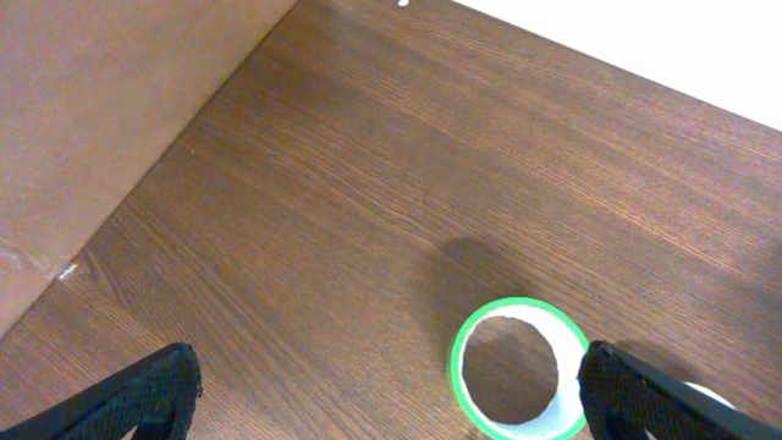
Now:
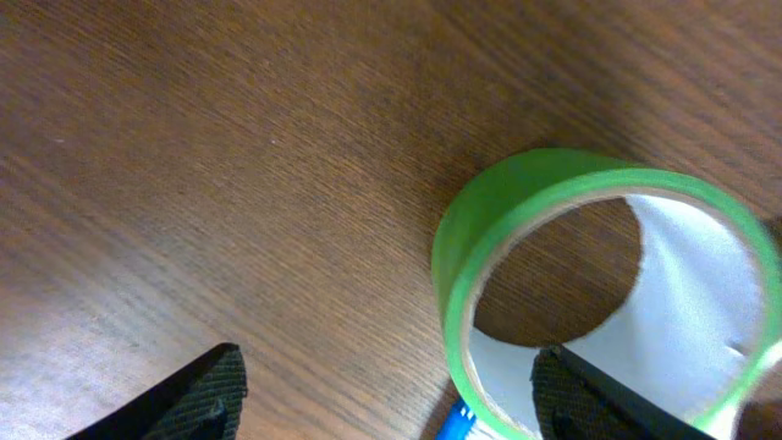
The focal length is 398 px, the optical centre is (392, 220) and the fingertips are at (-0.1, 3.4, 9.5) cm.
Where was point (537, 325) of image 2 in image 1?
[509, 408]
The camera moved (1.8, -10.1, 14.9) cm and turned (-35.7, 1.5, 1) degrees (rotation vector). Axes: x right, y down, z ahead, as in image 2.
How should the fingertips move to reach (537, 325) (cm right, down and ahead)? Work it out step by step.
In image 1: (509, 408)
Lens distortion: small
Corrected for the turn = (509, 408) rotated by (35.7, -1.5, -1) degrees = (490, 145)
Parallax in y = 145 - 325 = -180 px
Pixels from centre = 145 - 220 = -75 px
Depth = (focal length · move down - pixels from centre · move ahead) / parallax = (398 · (-10.1) - (-75) · 14.9) / (-180) = (-4019.8 - (-1117.5)) / (-180) = -2902.3 / (-180) = 16.1 cm
Right of the camera = (x - centre x) · depth / focal length = (537 - 392) · 16.1 / 398 = 5.9 cm
Down from the camera = (y - centre y) · depth / focal length = (325 - 220) · 16.1 / 398 = 4.2 cm
From the fingertips = (right, down, depth) - fingertips = (5.9, 4.2, 16.1) - (-0.1, 3.4, 9.5) = (6.0, 0.8, 6.6) cm
If I closed now, would that point be between the fingertips? no
